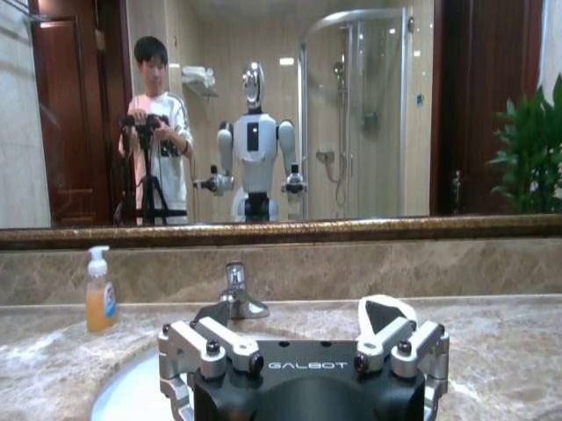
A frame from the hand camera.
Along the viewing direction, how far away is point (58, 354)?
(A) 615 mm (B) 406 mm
(A) 615 mm
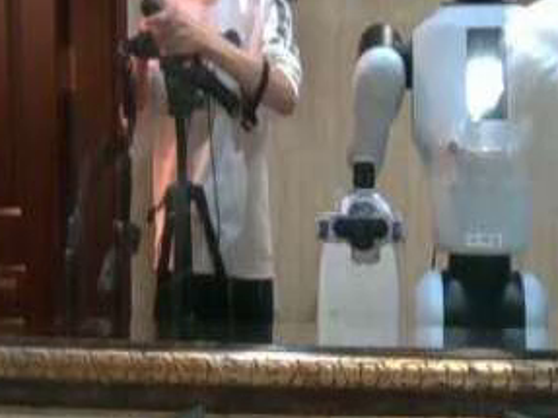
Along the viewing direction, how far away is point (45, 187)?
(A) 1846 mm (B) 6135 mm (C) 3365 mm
(A) 1846 mm
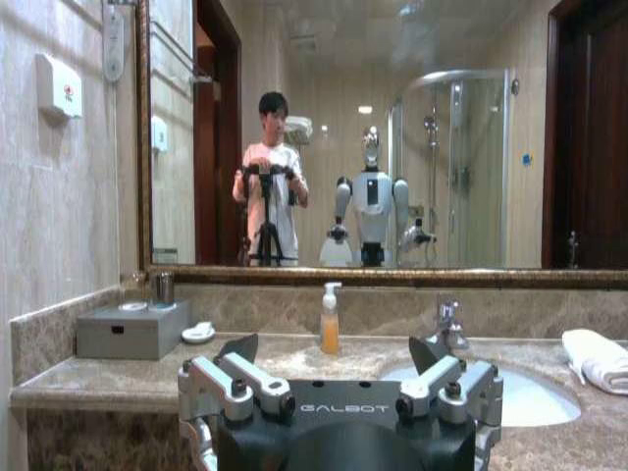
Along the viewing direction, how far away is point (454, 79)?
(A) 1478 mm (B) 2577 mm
(B) 2577 mm
